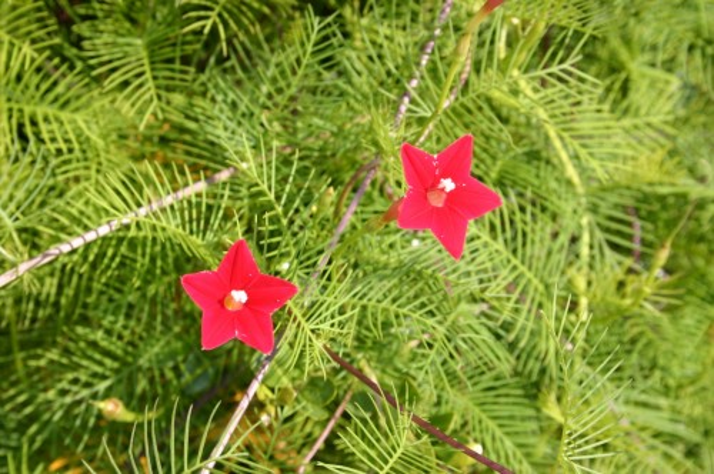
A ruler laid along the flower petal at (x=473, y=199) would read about 0.01 m.
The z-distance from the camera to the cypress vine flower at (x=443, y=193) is 0.24 m.
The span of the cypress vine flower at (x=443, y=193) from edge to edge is 0.02 m.
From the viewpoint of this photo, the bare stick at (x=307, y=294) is 0.25 m away.
